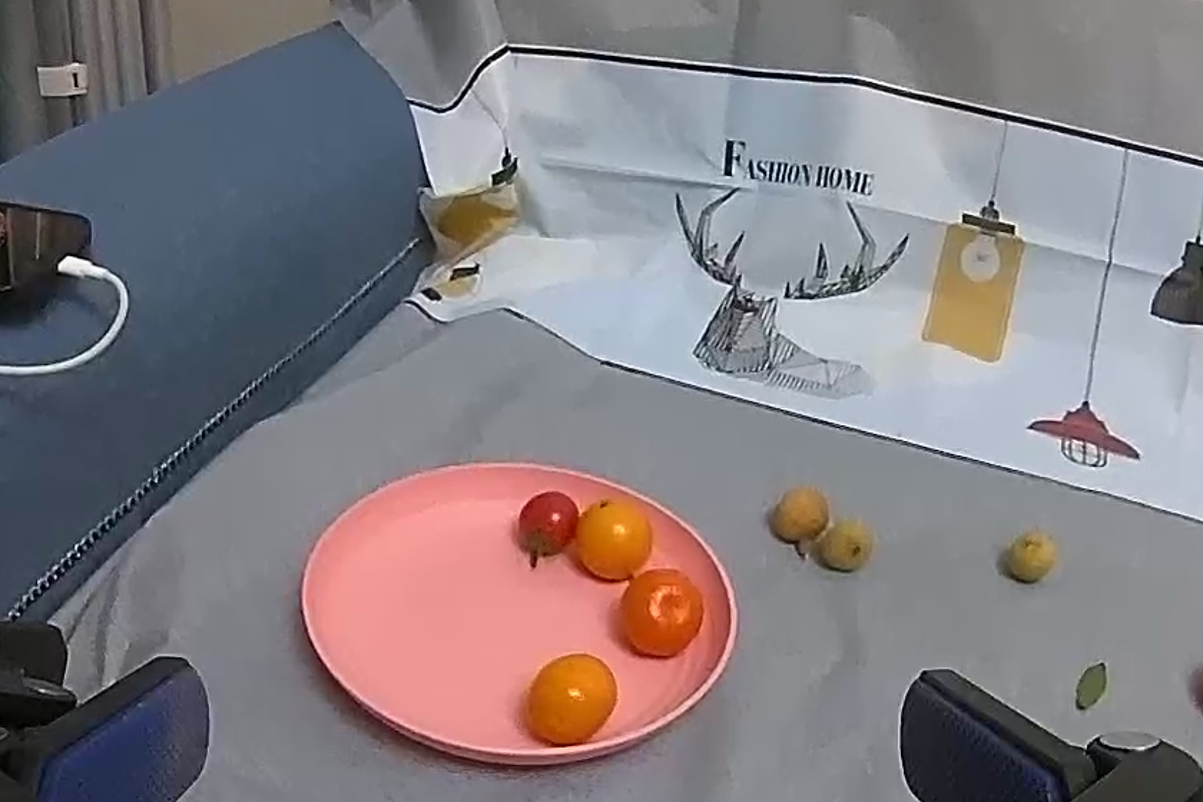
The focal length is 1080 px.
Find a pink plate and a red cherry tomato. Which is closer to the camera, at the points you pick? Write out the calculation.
Pink plate: pixel (423, 636), depth ≈ 48.7 cm
Red cherry tomato: pixel (547, 522), depth ≈ 53.8 cm
Depths: 48.7 < 53.8
Answer: pink plate
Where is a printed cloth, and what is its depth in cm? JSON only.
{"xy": [1067, 264], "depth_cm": 73.5}
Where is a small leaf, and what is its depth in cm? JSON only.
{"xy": [1089, 685], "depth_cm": 47.7}
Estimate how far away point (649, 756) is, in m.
0.44
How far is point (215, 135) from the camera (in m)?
0.63
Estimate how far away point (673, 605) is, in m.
0.48
